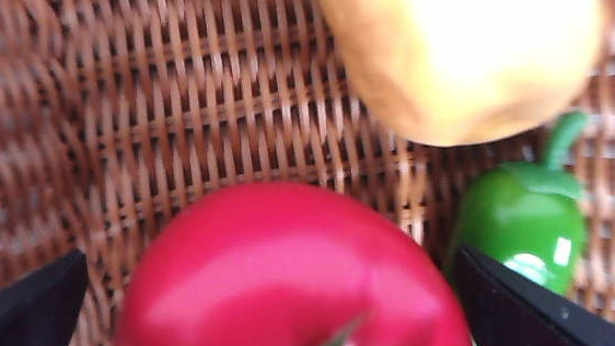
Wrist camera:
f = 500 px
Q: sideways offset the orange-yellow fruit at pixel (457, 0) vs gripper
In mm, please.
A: 34 mm to the right
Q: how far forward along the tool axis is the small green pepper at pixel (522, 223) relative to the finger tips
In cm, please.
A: approx. 0.6 cm
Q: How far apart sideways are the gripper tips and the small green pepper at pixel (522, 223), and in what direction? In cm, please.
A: 6.2 cm to the right
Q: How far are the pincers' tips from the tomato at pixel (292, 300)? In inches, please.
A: approx. 1.4 in
